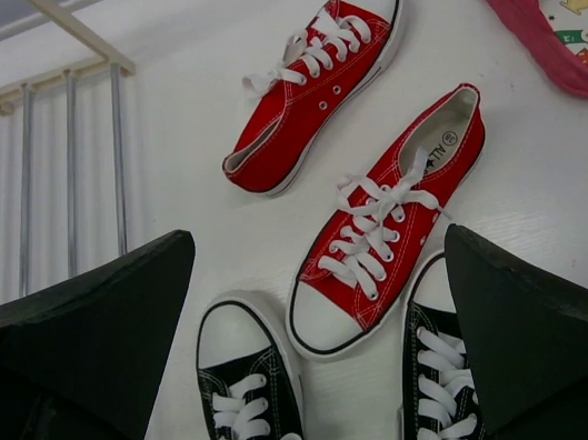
Looking at this photo, which side of the red sneakers at pixel (387, 225) holds the dotted flip-flop at pixel (565, 12), left or right?
Right
Drag the dotted flip-flop at pixel (565, 12) horizontally toward the nearest side edge of the frame. Which of its sides is at the back, left or right?
Left
Suppose the wrist-camera picture is spun 180 degrees. Of the dotted flip-flop at pixel (565, 12) or the red sneakers at pixel (387, 225), which ends up closer to the image's top?
The red sneakers
Approaching the black sneakers at pixel (248, 380) to sweep it apart from the red sneakers at pixel (387, 225): come at it from the left or right, in camera terms?
Right
Picture a shutter sliding up over the image from the bottom. Which gets covered first: the black sneakers at pixel (248, 380) or the dotted flip-flop at pixel (565, 12)?
The black sneakers
For a loop over y counting down from height-1 in top-left-origin pixel coordinates, which is reached first, the red sneakers at pixel (387, 225) or the black sneakers at pixel (248, 380)?
The black sneakers
